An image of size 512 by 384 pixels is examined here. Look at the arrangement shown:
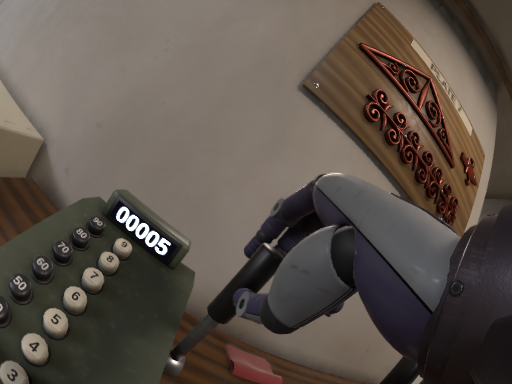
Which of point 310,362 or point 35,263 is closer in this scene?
point 35,263

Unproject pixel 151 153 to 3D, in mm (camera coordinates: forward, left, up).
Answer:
(446, 225, 83)

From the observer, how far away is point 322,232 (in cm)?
8.5

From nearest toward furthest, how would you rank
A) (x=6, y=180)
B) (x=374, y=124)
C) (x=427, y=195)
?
1. (x=6, y=180)
2. (x=374, y=124)
3. (x=427, y=195)

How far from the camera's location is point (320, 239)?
0.270 ft

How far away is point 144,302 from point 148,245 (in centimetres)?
7.4

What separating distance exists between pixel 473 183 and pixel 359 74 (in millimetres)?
738

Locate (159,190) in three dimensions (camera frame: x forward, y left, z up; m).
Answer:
(0.452, 0.206, 0.003)

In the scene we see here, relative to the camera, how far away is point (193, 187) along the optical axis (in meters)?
0.47

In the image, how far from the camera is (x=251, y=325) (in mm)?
501

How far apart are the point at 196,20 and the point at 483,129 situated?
1409mm

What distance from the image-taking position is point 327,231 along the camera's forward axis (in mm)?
84

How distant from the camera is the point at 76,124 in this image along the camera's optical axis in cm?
40.2

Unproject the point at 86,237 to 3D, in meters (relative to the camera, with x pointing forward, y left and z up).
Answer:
(0.179, 0.170, -0.046)

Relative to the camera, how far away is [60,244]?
0.15m

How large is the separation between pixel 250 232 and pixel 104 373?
1.337 ft

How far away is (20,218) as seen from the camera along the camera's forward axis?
0.24 meters

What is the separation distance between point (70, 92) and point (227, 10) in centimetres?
46.1

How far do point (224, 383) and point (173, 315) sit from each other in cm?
22.1

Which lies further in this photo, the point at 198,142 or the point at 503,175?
the point at 503,175

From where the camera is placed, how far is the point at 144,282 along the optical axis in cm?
20.9

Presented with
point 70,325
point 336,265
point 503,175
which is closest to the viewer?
point 336,265

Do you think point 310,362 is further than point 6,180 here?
Yes
